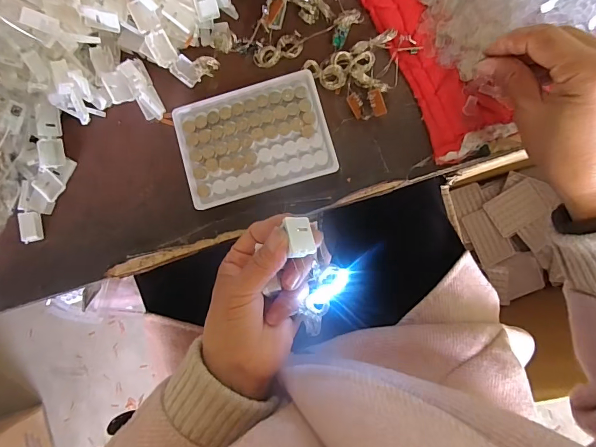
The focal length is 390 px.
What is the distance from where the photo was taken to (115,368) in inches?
42.76

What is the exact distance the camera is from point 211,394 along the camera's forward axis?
27.8 centimetres

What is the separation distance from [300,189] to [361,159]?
0.198 ft

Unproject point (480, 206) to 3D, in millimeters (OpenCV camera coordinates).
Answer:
(442, -44, 942)

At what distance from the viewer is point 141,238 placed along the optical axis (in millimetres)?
354

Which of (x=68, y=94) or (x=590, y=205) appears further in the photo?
(x=68, y=94)

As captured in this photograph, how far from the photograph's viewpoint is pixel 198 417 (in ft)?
0.93

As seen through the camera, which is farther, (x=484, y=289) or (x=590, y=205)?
(x=484, y=289)

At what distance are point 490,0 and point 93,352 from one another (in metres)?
1.20

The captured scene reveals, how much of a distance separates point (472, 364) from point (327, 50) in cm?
34.1

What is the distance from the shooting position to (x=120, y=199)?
0.35 m

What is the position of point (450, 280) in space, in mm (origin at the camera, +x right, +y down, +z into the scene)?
(174, 63, 449)

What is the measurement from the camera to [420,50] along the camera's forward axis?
1.073 ft

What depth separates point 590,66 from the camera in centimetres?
22.2

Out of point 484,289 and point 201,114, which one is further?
point 484,289

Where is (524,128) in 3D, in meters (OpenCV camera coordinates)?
(0.158, -0.067, 0.268)

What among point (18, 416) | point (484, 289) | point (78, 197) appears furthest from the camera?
point (18, 416)

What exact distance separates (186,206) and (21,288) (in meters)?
0.18

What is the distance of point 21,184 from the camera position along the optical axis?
13.42 inches

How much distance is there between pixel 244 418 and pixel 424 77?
1.003 feet

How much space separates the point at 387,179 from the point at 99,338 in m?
1.05

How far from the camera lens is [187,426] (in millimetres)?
285

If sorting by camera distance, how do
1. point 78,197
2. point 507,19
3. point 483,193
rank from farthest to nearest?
point 483,193 > point 78,197 > point 507,19
